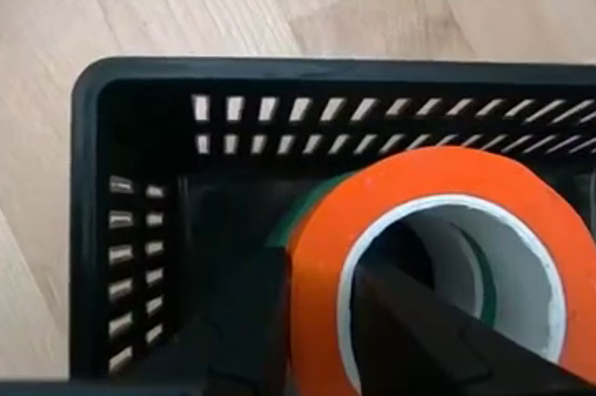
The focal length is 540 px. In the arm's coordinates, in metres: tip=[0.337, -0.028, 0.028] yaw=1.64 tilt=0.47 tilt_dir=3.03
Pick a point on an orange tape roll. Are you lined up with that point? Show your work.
Orange tape roll: pixel (465, 188)
Where the gripper would land: (325, 274)
Gap right in the image ≈ 0.022 m
Gap up in the image ≈ 0.016 m
Image right, in the arm's axes = (cos(yaw), sin(yaw)) = (cos(1.64), sin(1.64)) = (-0.069, 0.998)
Image up, in the arm's axes = (-sin(yaw), cos(yaw)) = (-0.998, -0.069)
Move = gap right × image right + gap up × image up = 0.022 × (-0.069, 0.998) + 0.016 × (-0.998, -0.069) = (-0.017, 0.021) m
Goal = tip + move = (0.337, -0.028) + (-0.017, 0.021) = (0.320, -0.007) m
Length of the move = √((-0.017)² + 0.021²) = 0.027 m
Lined up (within 0.02 m)? 0.027 ≥ 0.02, so no
